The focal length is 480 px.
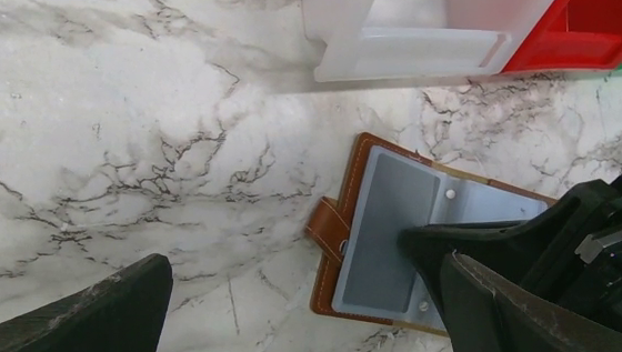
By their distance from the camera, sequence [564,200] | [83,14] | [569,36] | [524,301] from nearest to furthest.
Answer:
1. [524,301]
2. [564,200]
3. [83,14]
4. [569,36]

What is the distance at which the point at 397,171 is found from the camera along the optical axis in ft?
0.908

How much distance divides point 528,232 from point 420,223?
0.088 m

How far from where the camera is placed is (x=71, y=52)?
0.673 feet

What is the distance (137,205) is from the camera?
218 mm

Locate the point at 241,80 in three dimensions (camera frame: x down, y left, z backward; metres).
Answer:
(-0.046, 0.034, -0.240)

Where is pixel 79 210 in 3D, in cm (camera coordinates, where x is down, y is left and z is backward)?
(1.5, 9.8, -20.7)

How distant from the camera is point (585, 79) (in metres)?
0.371

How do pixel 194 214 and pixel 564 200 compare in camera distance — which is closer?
pixel 564 200

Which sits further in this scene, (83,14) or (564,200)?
(83,14)

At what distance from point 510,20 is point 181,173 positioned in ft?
0.617

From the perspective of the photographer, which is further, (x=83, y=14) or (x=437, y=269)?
(x=437, y=269)

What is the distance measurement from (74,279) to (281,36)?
150 mm

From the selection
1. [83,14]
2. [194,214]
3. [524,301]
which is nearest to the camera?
[524,301]

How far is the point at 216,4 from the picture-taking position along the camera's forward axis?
233 millimetres

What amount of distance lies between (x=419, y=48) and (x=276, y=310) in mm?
153

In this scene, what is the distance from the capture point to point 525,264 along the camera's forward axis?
204 millimetres

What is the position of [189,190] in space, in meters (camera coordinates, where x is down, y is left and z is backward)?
(0.007, 0.057, -0.229)

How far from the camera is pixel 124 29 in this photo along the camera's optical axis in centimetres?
21.5

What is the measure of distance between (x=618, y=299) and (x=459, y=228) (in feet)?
0.300

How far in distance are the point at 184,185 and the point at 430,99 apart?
158 mm

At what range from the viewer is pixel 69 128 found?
8.08 inches

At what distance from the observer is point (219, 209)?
236 mm
